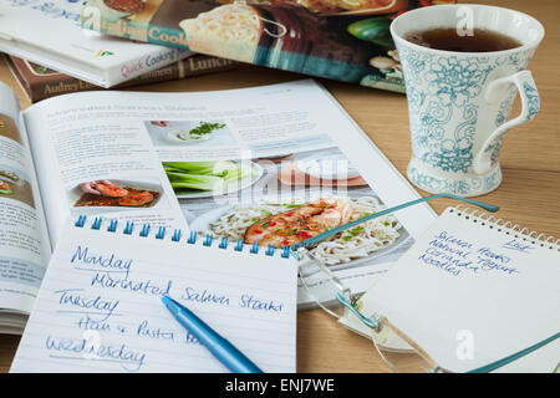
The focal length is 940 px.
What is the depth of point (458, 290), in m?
0.444
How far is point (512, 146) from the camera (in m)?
0.579
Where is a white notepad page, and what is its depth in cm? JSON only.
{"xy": [136, 317], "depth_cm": 42.7}
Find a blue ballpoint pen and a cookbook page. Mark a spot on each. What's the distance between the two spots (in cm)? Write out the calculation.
Blue ballpoint pen: at (212, 338), depth ≈ 41.6 cm
Cookbook page: at (235, 169), depth ≈ 54.8 cm
Offset in the image plane ≈ 7.9 cm
Depth offset = 54.8 − 41.6 = 13.2 cm
Straight-line distance = √(offset in the image plane² + depth offset²) = √(7.9² + 13.2²) = 15.4 cm
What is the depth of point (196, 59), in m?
0.664
